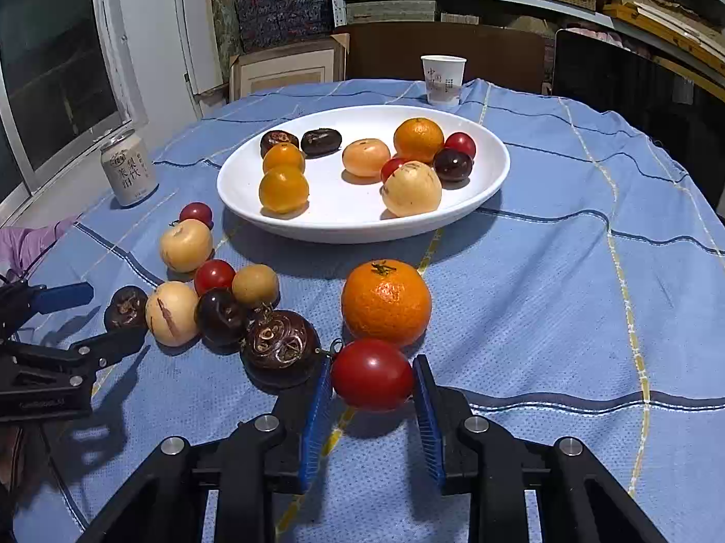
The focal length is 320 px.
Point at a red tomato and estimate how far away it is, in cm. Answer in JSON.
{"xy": [372, 375], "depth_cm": 10.8}
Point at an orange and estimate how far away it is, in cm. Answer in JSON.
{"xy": [386, 298], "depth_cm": 14.4}
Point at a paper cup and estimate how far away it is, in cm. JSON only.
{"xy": [444, 70], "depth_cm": 40.1}
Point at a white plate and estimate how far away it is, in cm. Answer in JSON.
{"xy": [343, 212], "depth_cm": 23.7}
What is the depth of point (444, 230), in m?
0.226
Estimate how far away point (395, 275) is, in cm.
14.9
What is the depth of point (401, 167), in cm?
20.1
